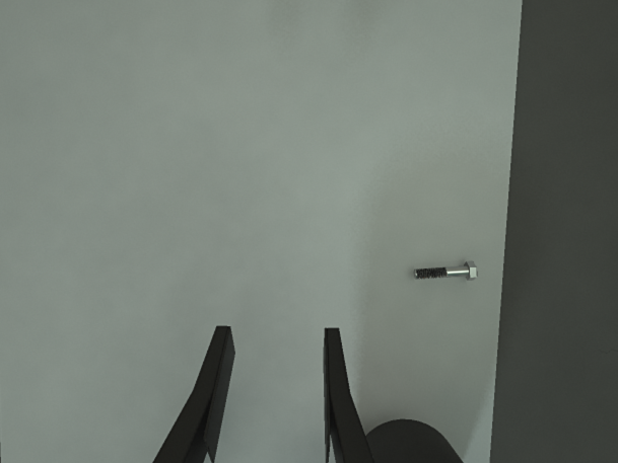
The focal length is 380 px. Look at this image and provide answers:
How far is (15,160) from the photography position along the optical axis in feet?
0.73

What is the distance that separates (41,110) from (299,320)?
0.20m

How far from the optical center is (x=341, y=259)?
21.5cm

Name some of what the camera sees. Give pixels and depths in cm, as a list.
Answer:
- bolt [449, 272]: 20.4 cm

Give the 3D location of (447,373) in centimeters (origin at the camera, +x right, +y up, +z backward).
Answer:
(7.9, -8.2, -21.6)

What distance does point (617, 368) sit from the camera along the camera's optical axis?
0.693ft

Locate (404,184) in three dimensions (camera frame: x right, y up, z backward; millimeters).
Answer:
(53, 26, -209)

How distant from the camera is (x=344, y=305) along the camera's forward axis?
0.22 meters

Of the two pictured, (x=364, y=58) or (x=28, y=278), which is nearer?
(x=364, y=58)

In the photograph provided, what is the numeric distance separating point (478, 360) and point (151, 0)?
0.28 meters

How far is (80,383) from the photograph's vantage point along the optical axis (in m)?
0.23

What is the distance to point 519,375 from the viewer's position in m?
0.21

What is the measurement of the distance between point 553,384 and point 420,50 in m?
0.20

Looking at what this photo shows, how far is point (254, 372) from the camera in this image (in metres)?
0.22

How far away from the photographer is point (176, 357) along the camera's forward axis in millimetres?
226

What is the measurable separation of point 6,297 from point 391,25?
10.93 inches

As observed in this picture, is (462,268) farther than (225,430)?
No
